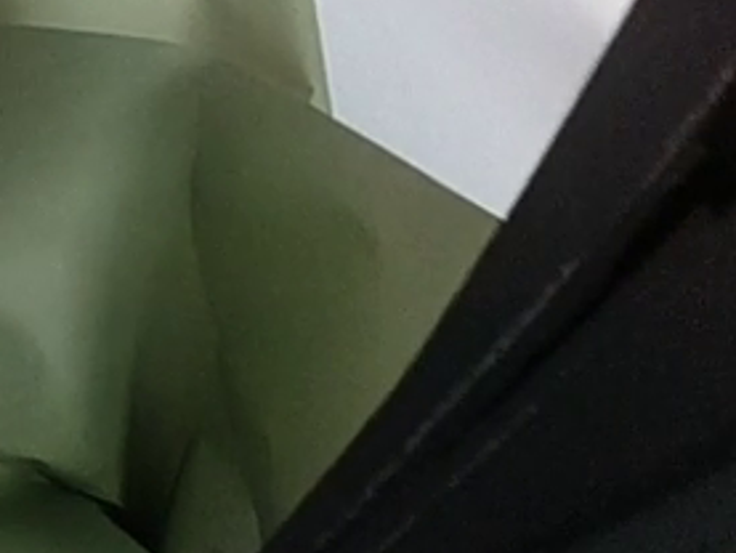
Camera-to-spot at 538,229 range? approximately 67 mm
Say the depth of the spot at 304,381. approximately 149 mm
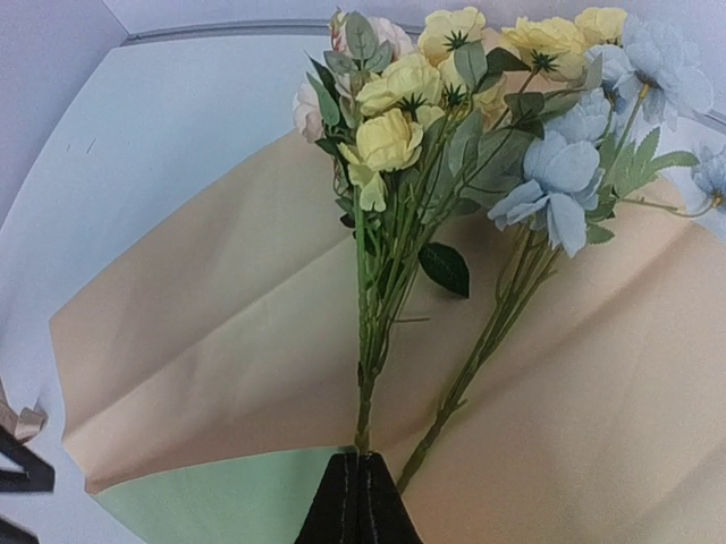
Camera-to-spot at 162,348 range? approximately 288 mm
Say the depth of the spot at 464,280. approximately 251 mm
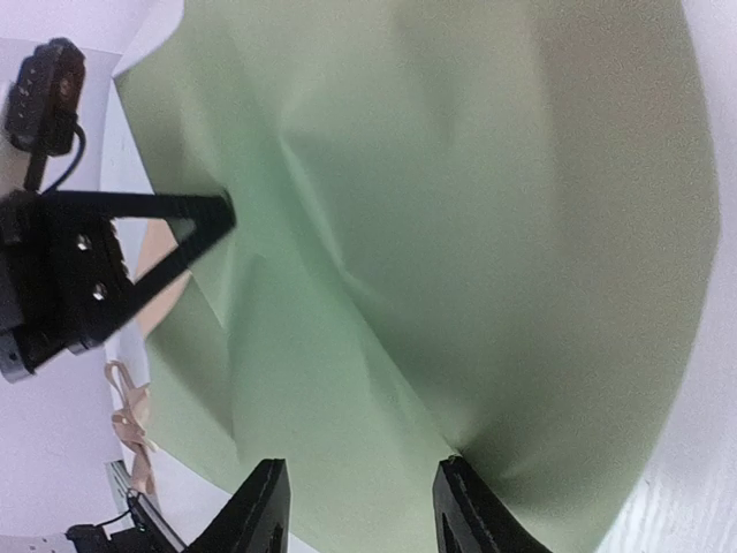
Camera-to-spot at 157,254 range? approximately 341 mm
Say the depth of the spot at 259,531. approximately 71 mm
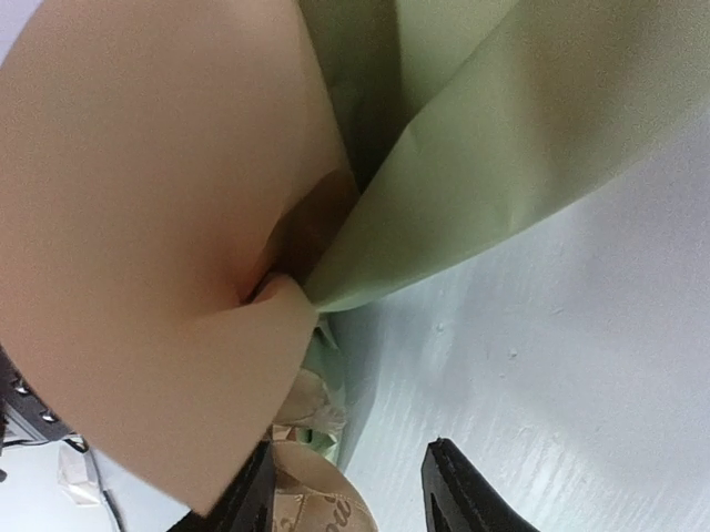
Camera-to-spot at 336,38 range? approximately 88 mm
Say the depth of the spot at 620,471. approximately 86 mm
